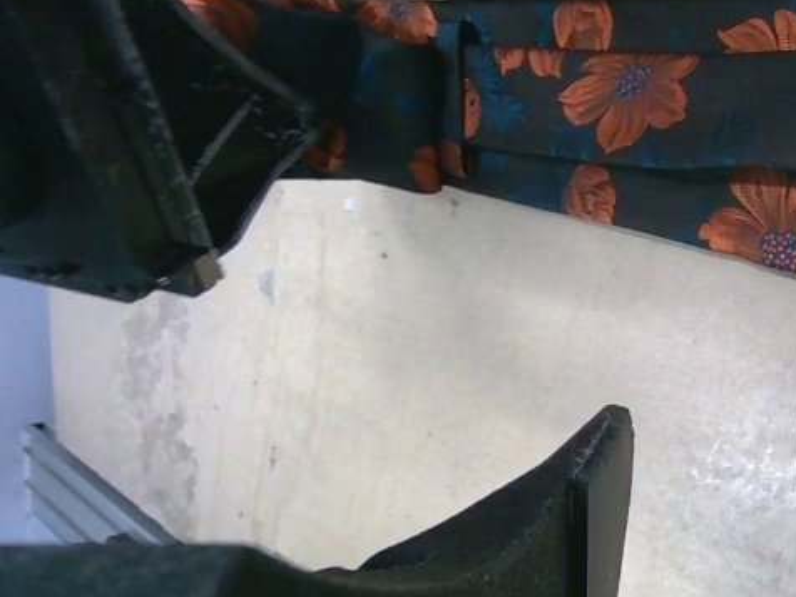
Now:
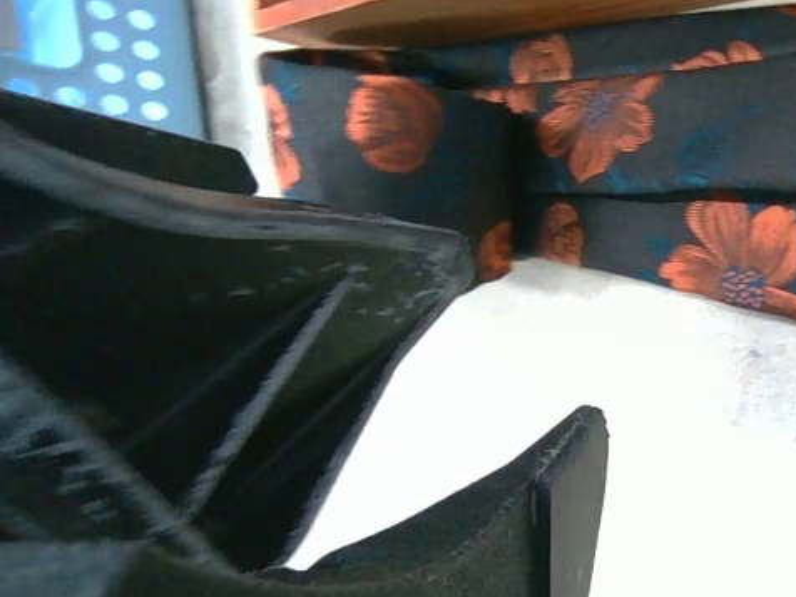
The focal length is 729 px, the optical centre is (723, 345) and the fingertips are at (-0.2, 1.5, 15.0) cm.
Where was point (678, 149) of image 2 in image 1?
[709, 129]
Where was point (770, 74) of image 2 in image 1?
out of view
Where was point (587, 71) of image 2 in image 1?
[629, 33]
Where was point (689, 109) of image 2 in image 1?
[724, 92]
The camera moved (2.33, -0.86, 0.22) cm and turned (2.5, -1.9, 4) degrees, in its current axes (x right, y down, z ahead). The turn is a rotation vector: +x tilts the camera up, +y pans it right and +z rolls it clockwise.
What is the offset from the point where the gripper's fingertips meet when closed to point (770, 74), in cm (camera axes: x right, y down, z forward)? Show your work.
Same point in image 1: out of view, so can't triangulate
Estimated depth ≈ 16.7 cm
Right of the camera = (x - centre x) × depth / focal length = (770 - 723) × 16.7 / 729 = 1.1 cm
Down from the camera = (y - centre y) × depth / focal length = (74 - 345) × 16.7 / 729 = -6.2 cm
From the fingertips = (right, down, depth) - fingertips = (1.1, -6.2, 16.7) - (-0.2, 1.5, 15.0) = (1.3, -7.7, 1.7) cm
Between the fingers? no
